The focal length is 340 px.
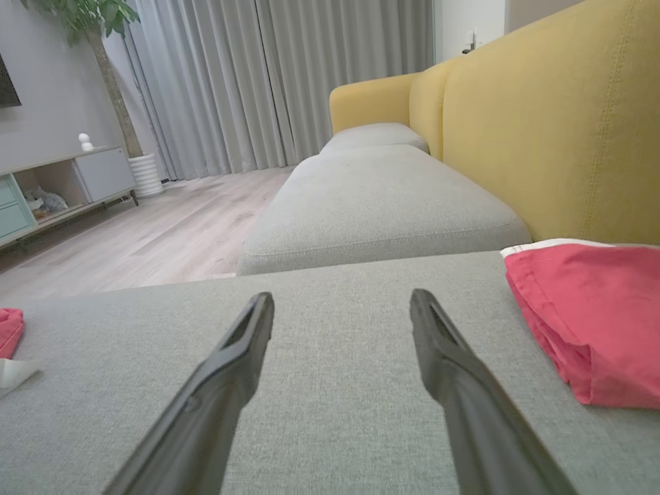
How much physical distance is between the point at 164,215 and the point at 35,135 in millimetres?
1092

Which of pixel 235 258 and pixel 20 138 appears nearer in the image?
pixel 235 258

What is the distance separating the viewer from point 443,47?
2.728 metres

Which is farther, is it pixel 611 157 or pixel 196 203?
pixel 196 203

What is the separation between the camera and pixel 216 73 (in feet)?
11.268

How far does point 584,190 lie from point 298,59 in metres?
3.350

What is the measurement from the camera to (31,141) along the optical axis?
2410mm

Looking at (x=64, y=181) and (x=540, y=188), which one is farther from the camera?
(x=64, y=181)

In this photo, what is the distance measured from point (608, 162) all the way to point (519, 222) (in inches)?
6.57

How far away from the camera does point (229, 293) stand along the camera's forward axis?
0.394 metres

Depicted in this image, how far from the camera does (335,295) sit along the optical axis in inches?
13.70

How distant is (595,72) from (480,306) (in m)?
0.411

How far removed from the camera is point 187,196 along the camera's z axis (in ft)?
9.724

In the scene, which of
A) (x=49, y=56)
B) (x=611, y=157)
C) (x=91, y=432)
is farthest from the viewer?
(x=49, y=56)

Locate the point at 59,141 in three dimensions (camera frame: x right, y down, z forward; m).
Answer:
(-2.044, -0.802, 2.617)

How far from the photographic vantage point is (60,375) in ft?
0.956

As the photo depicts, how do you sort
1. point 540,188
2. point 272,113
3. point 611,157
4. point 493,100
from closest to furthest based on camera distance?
point 611,157 < point 540,188 < point 493,100 < point 272,113

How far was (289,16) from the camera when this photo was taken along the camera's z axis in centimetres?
321.0

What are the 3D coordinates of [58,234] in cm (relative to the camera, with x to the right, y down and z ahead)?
(-191.5, -8.9, 240.1)

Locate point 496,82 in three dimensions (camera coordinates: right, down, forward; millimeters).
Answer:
(392, -388, 816)

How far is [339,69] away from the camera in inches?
131.13

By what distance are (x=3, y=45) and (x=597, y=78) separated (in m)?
3.293

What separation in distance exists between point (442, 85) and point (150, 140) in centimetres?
319.9
